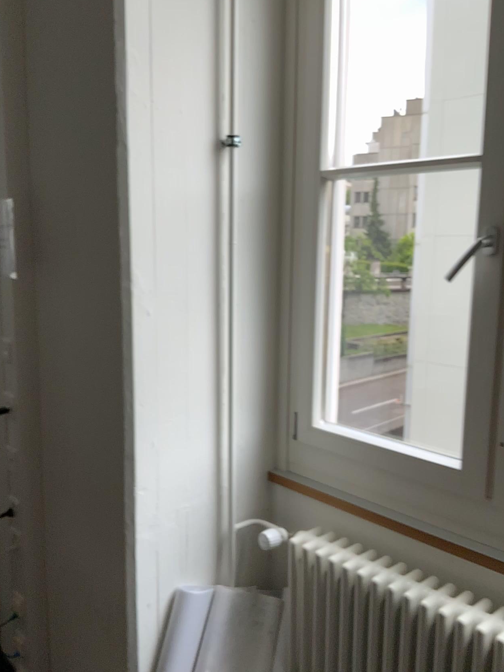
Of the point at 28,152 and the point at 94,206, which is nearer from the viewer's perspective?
the point at 94,206

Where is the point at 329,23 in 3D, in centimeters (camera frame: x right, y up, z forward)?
(22, 89, 185)

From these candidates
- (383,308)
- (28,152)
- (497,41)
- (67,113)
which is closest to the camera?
(497,41)

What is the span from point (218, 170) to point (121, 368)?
59 cm

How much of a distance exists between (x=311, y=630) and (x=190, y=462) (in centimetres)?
58

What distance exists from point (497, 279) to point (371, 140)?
86 cm

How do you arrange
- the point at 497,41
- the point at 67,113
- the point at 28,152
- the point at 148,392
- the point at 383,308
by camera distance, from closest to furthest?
the point at 497,41 → the point at 148,392 → the point at 67,113 → the point at 28,152 → the point at 383,308

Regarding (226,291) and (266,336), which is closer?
(226,291)

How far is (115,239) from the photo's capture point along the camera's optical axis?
1.64 m

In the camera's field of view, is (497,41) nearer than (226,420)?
Yes

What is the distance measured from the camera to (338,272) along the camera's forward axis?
2049 millimetres

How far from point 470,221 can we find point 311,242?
45cm

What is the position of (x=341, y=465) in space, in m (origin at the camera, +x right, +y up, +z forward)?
(0.26, -0.38, 1.89)

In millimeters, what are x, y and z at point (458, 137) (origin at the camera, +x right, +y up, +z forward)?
(563, 541, 1782)

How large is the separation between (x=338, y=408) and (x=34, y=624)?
131cm

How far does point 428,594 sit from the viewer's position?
60.8 inches

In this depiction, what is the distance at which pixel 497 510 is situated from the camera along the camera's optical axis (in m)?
1.55

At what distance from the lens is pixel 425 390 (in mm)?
3452

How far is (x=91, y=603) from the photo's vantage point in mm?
1958

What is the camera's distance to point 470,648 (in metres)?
1.44

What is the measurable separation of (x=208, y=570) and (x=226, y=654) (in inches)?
9.2

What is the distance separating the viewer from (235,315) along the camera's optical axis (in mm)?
1836

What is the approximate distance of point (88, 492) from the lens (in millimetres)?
1932
